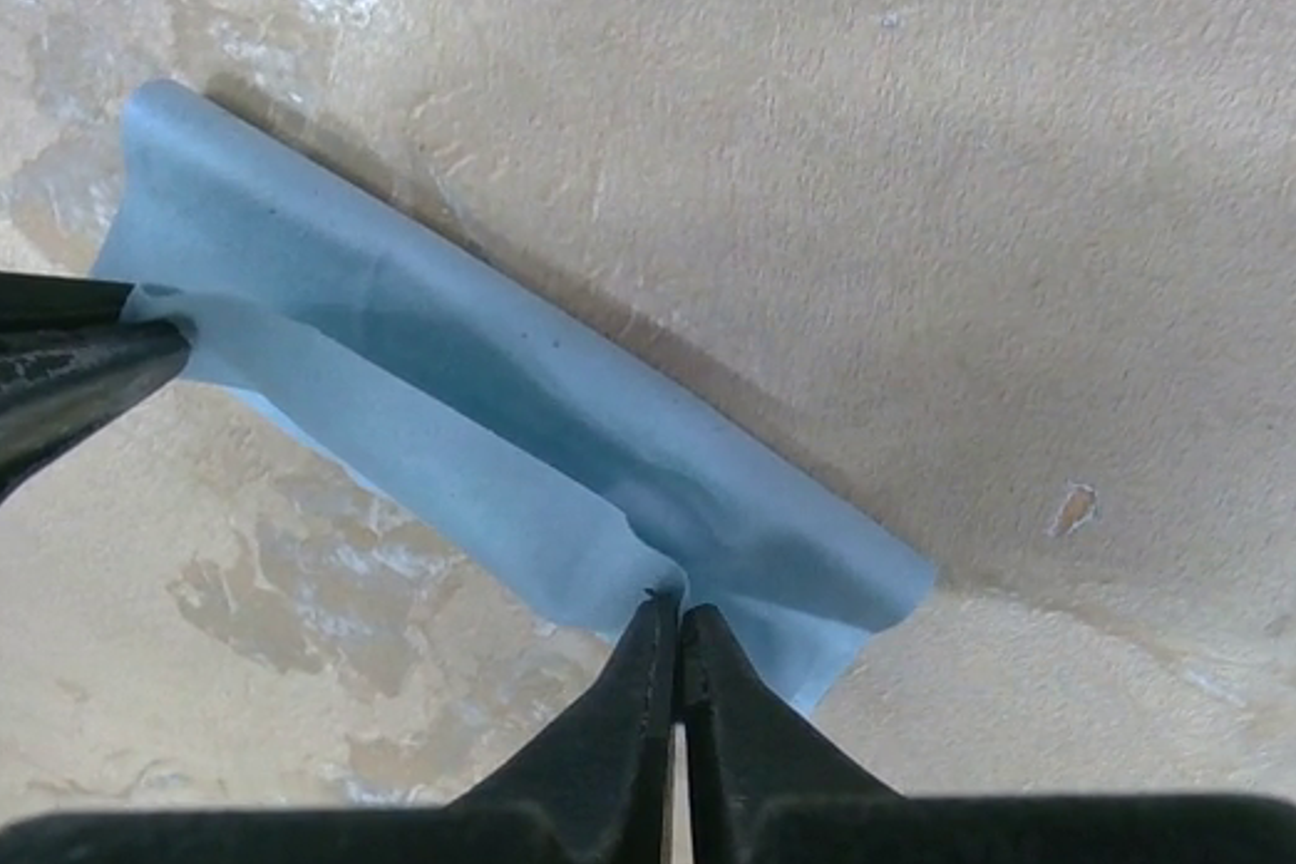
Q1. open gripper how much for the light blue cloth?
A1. about 1.6 inches

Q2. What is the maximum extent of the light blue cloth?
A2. about 5.5 inches

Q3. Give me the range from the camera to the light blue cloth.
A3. about 6.1 inches

